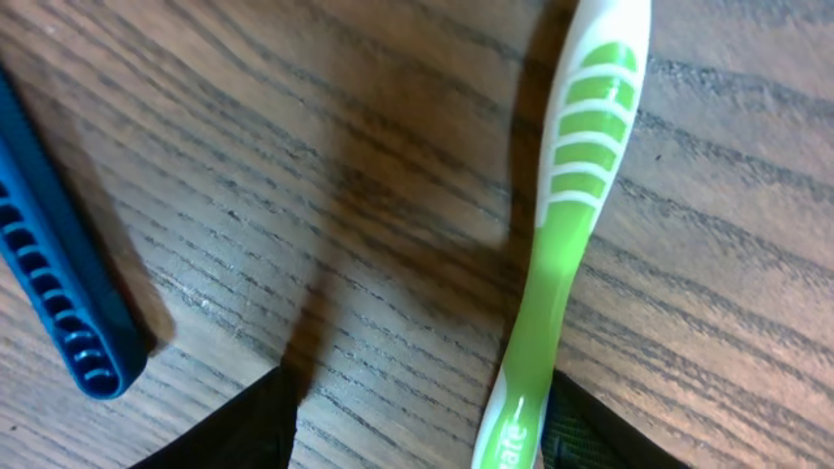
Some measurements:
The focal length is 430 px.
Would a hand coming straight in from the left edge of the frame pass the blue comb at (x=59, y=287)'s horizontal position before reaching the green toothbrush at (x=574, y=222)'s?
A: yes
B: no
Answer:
A: yes
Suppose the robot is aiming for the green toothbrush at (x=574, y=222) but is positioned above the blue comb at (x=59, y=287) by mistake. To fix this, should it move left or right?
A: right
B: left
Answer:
A: right
